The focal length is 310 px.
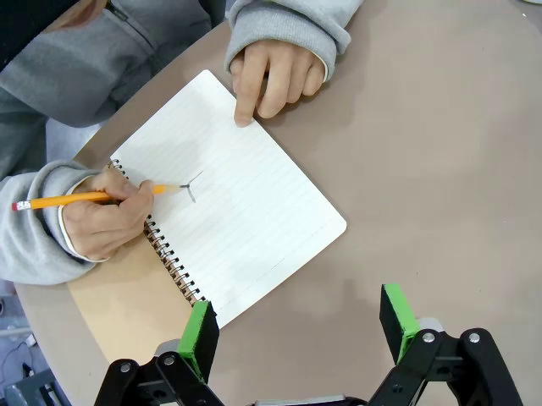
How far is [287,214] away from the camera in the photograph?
0.808 ft

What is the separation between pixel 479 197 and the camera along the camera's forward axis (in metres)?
0.21

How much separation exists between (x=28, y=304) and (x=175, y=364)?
36.8 centimetres

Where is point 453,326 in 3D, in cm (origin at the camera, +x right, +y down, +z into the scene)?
(14.9, 9.7, 20.4)

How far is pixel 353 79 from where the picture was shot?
0.830ft

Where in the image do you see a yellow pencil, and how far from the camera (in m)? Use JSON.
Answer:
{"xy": [75, 197], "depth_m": 0.210}

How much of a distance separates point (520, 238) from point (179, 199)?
308mm

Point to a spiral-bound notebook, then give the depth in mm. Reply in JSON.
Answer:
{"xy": [237, 221], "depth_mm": 254}

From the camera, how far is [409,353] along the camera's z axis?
0.273 feet

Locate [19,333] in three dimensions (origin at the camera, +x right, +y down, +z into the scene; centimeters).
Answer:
(-137.5, 69.5, 116.7)

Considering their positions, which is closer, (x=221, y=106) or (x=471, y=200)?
(x=471, y=200)

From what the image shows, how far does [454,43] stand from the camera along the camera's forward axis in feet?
0.78

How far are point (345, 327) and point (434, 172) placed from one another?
14.5 cm

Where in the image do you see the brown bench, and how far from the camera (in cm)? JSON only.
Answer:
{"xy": [440, 169], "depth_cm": 22.6}

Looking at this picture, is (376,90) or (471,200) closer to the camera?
(471,200)

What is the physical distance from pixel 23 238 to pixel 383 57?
39.1cm

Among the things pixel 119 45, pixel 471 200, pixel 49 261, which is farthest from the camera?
pixel 119 45

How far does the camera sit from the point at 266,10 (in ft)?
0.67

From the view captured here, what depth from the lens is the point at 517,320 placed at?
19.0cm

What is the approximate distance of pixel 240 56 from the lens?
0.769 ft
